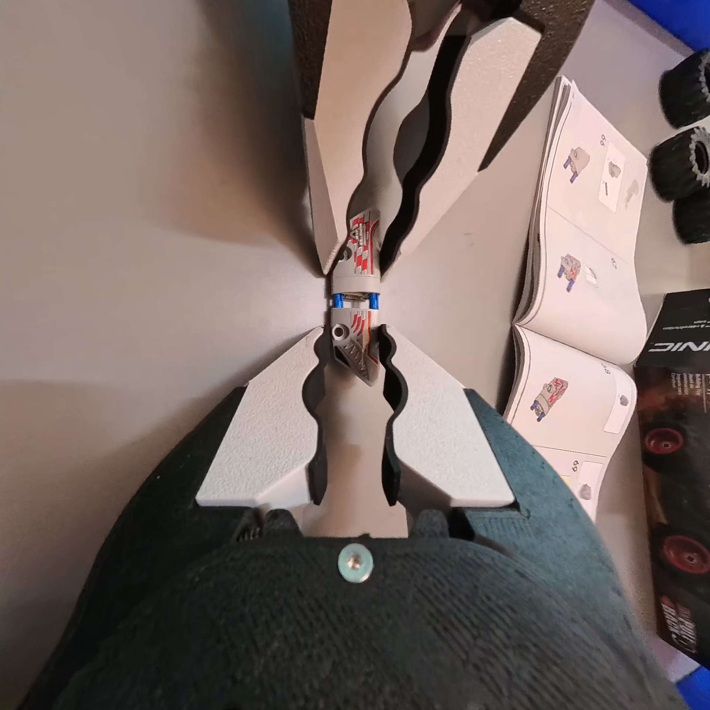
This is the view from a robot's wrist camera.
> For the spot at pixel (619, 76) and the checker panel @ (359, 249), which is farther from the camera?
The spot at pixel (619, 76) is further.
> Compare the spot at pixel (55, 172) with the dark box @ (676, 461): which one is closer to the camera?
The spot at pixel (55, 172) is closer to the camera.
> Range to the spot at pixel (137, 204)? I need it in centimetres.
The depth is 12.5 cm.
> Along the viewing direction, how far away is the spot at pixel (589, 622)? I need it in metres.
Roughly 0.046 m.
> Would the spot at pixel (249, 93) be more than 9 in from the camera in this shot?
No
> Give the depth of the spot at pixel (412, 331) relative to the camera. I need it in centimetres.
That's 17.8 cm.
